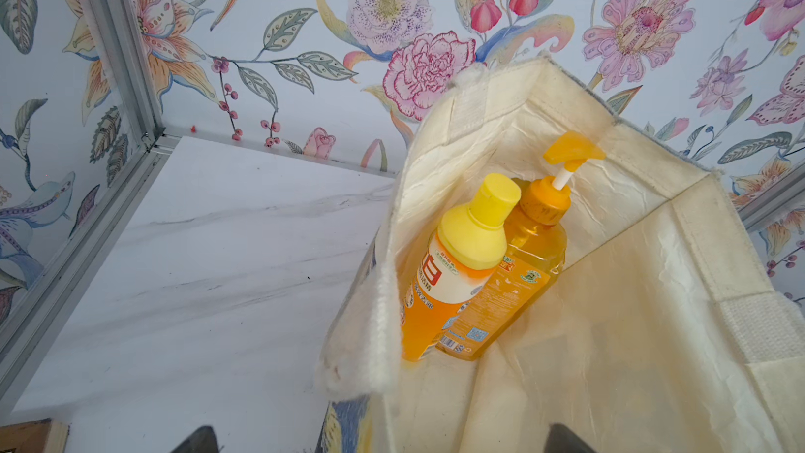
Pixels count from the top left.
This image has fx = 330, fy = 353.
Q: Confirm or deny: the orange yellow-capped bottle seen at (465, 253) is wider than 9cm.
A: no
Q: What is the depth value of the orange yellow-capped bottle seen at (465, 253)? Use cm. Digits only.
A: 23.7
